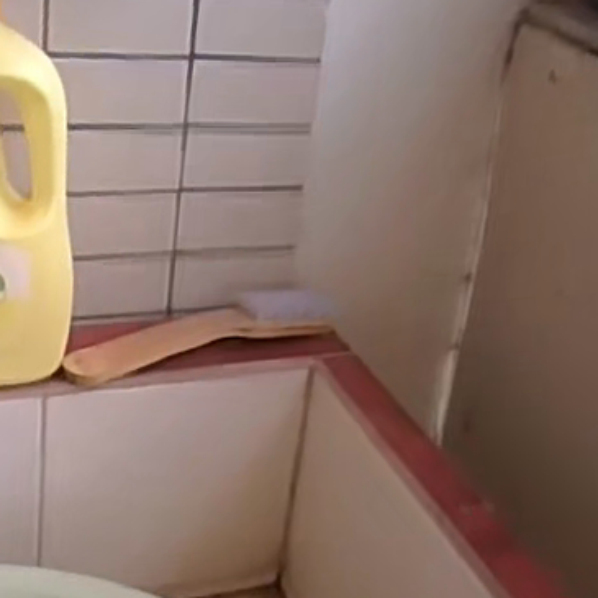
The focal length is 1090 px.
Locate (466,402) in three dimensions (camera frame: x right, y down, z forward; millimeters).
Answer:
(144, 89, 956)

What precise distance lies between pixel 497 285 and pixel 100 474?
1.148ft

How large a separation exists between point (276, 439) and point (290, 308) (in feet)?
0.326

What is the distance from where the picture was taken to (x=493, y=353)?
91.2 centimetres

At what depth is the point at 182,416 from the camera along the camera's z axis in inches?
30.49

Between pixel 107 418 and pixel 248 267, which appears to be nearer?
pixel 107 418

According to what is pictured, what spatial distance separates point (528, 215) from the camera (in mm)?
837

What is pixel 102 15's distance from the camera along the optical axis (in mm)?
696

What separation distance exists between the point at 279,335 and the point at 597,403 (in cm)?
23.5

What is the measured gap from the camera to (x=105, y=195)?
0.743m

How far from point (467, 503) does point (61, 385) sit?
26.4 cm

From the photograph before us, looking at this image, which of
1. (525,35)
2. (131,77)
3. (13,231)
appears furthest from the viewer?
(525,35)

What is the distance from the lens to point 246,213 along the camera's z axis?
2.614 feet

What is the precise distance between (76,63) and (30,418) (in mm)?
233

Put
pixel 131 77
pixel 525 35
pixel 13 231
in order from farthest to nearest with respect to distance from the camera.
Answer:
pixel 525 35 → pixel 131 77 → pixel 13 231

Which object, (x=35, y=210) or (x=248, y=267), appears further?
(x=248, y=267)

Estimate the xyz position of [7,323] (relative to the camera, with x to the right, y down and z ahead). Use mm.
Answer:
(-178, 15, 665)

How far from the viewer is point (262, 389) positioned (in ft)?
2.573

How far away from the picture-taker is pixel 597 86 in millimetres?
741

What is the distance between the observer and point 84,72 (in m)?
0.711

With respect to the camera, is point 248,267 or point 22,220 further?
point 248,267

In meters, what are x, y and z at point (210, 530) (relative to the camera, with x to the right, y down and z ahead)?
(-0.066, 0.172, 0.829)

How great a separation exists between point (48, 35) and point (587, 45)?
0.362 meters
